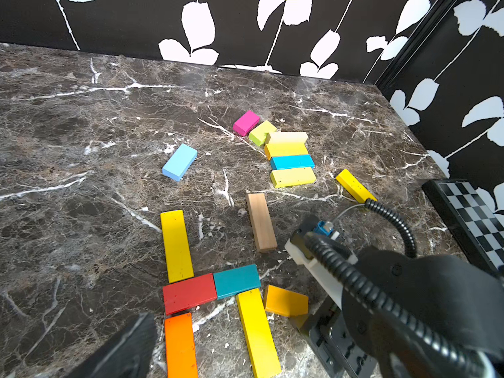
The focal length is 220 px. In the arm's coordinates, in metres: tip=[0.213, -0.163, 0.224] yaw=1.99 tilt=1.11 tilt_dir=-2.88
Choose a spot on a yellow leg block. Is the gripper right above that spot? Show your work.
Yellow leg block: at (258, 334)
Where the gripper would land: (204, 347)
Gap right in the picture: about 0.061 m
Gap up in the picture: about 0.013 m
Picture right, in the arm's axes = (cos(yaw), sin(yaw)) = (cos(1.99), sin(1.99)) = (-0.407, 0.913)
Picture up, in the arm's axes = (-sin(yaw), cos(yaw)) = (-0.913, -0.407)
Move = gap right * picture right + gap up * picture up = 0.061 * (-0.407, 0.913) + 0.013 * (-0.913, -0.407) = (-0.037, 0.050) m
New position = tip + move = (0.213, -0.163) + (-0.037, 0.050) = (0.176, -0.113) m
Distance to move = sqrt((-0.037)^2 + 0.050^2) = 0.062 m
Lined up (within 0.02 m)? 0.062 >= 0.02, so no
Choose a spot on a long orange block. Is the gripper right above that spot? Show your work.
Long orange block: at (182, 356)
Where the gripper would land: (204, 347)
Gap right in the picture: about -0.024 m
Gap up in the picture: about -0.008 m
Picture right, in the arm's axes = (cos(yaw), sin(yaw)) = (cos(1.99), sin(1.99)) = (-0.407, 0.913)
Picture up, in the arm's axes = (-sin(yaw), cos(yaw)) = (-0.913, -0.407)
Move = gap right * picture right + gap up * picture up = -0.024 * (-0.407, 0.913) + (-0.008) * (-0.913, -0.407) = (0.017, -0.019) m
New position = tip + move = (0.213, -0.163) + (0.017, -0.019) = (0.230, -0.182) m
Distance to move = sqrt(0.017^2 + (-0.019)^2) = 0.025 m
Lined up (within 0.02 m)? 0.025 >= 0.02, so no
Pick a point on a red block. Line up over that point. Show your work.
Red block: at (188, 293)
Where the gripper would land: (204, 347)
Gap right in the picture: about -0.028 m
Gap up in the picture: about 0.051 m
Picture right, in the arm's axes = (cos(yaw), sin(yaw)) = (cos(1.99), sin(1.99)) = (-0.407, 0.913)
Picture up, in the arm's axes = (-sin(yaw), cos(yaw)) = (-0.913, -0.407)
Move = gap right * picture right + gap up * picture up = -0.028 * (-0.407, 0.913) + 0.051 * (-0.913, -0.407) = (-0.035, -0.046) m
New position = tip + move = (0.213, -0.163) + (-0.035, -0.046) = (0.178, -0.209) m
Distance to move = sqrt((-0.035)^2 + (-0.046)^2) = 0.058 m
Lined up to begin with (within 0.02 m)? 0.058 >= 0.02, so no
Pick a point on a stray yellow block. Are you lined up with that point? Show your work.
Stray yellow block: at (354, 185)
Where the gripper would land: (204, 347)
Gap right in the picture: about 0.268 m
Gap up in the picture: about 0.269 m
Picture right, in the arm's axes = (cos(yaw), sin(yaw)) = (cos(1.99), sin(1.99)) = (-0.407, 0.913)
Picture up, in the arm's axes = (-sin(yaw), cos(yaw)) = (-0.913, -0.407)
Move = gap right * picture right + gap up * picture up = 0.268 * (-0.407, 0.913) + 0.269 * (-0.913, -0.407) = (-0.355, 0.135) m
New position = tip + move = (0.213, -0.163) + (-0.355, 0.135) = (-0.142, -0.028) m
Distance to move = sqrt((-0.355)^2 + 0.135^2) = 0.380 m
Lined up (within 0.02 m)? 0.380 >= 0.02, so no
